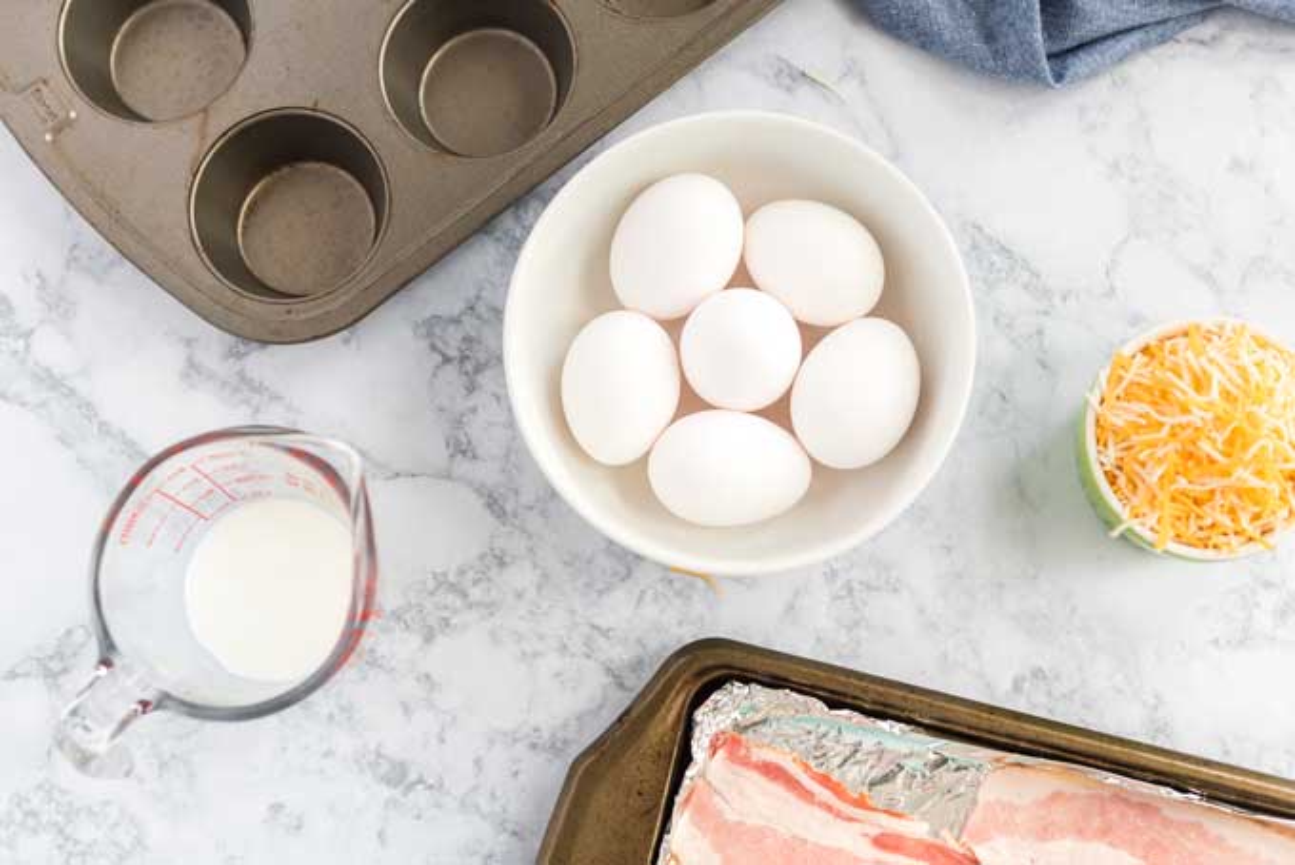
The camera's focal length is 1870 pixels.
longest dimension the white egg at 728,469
5.5 cm
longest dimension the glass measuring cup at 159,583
13.8 cm
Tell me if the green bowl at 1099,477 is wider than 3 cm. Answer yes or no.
yes
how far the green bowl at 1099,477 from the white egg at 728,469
13.4 cm
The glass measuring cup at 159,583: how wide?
9.4 cm
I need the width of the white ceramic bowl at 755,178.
16.2 cm
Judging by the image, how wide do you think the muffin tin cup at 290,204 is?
7.2 cm
